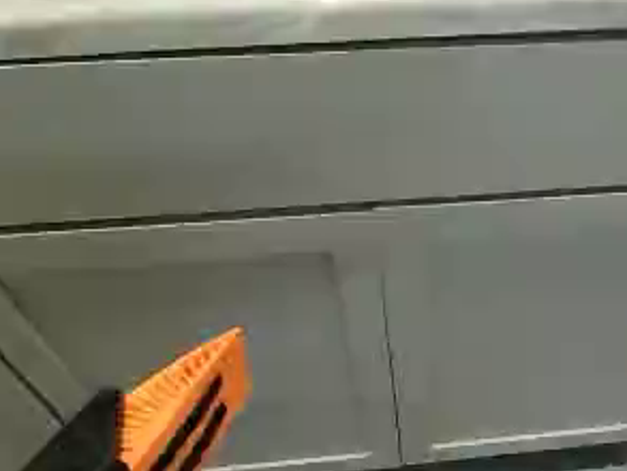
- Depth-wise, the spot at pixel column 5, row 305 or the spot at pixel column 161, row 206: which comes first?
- The spot at pixel column 161, row 206
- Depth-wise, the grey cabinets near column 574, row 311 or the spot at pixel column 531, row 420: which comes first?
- The grey cabinets near column 574, row 311
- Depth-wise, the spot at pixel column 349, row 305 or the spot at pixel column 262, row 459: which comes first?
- The spot at pixel column 349, row 305
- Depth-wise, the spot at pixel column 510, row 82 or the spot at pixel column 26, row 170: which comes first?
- The spot at pixel column 510, row 82
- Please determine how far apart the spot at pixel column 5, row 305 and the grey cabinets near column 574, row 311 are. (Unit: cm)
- Around 64.5 cm
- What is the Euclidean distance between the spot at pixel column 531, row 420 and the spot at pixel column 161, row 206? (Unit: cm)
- Around 62.6 cm
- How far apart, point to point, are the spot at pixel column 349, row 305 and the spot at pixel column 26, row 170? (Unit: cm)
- Around 33.0 cm
